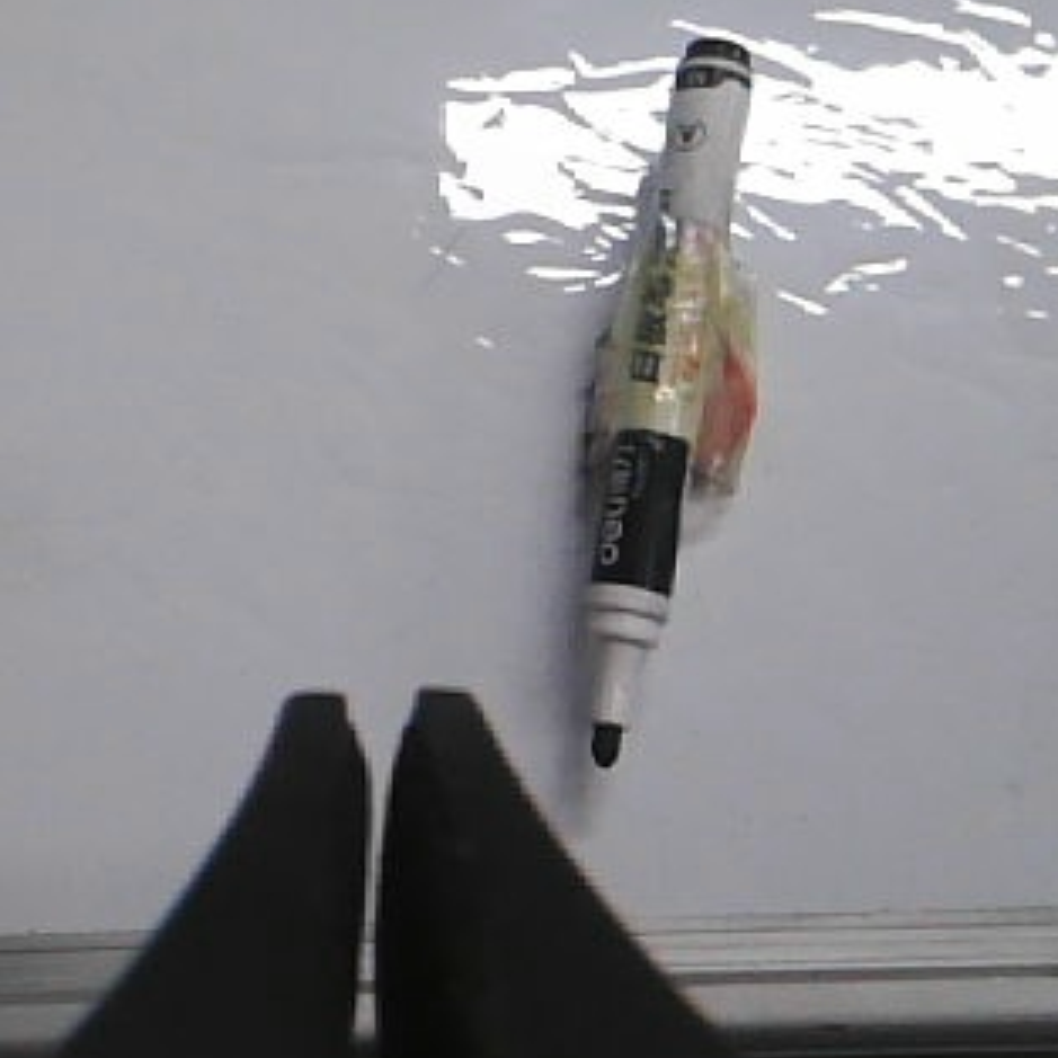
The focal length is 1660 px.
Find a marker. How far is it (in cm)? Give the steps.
Location: (670, 390)
Opposite edges: (595, 399), (754, 406)
Span in pixels = √((754 - 595)² + (406 - 399)²) = 159 px
Real span ≈ 3.1 cm
Depth = focal length × real span / span in pixels = 1660 × 3.1 / 159 = 32.4 cm
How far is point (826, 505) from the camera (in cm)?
31.5
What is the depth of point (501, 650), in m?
0.304
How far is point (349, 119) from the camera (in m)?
0.344
